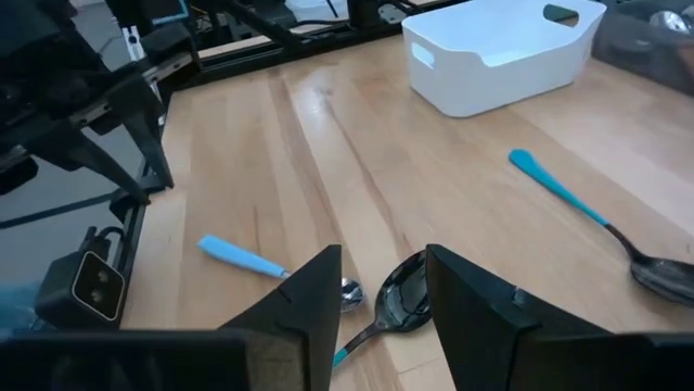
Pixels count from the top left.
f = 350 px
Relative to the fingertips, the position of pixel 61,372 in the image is lower.
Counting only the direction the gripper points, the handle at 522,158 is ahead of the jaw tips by 232 millimetres.
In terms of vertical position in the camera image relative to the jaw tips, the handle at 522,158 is further up.
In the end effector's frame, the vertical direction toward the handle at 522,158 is down.
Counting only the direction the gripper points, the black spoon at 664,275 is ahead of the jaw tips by 87 millimetres.
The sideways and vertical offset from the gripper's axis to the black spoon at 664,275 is 183 millimetres right and 65 millimetres down.
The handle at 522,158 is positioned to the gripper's right.
